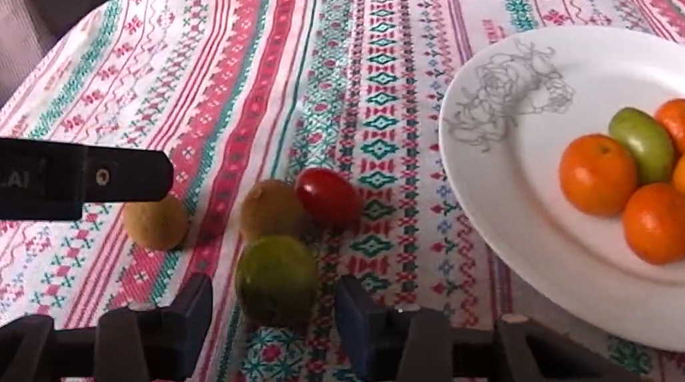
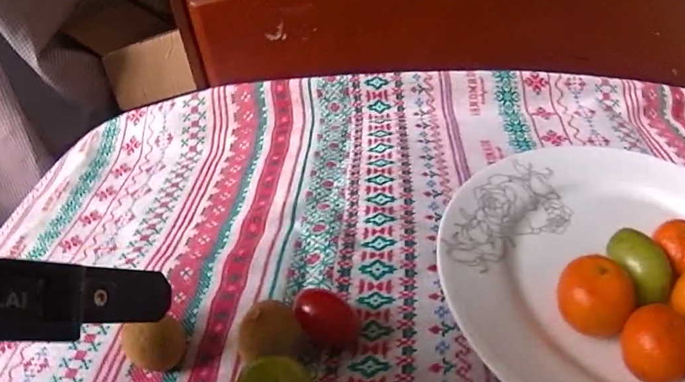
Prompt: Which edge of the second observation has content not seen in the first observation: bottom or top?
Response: top

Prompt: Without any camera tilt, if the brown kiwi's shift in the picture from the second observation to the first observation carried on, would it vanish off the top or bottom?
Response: top

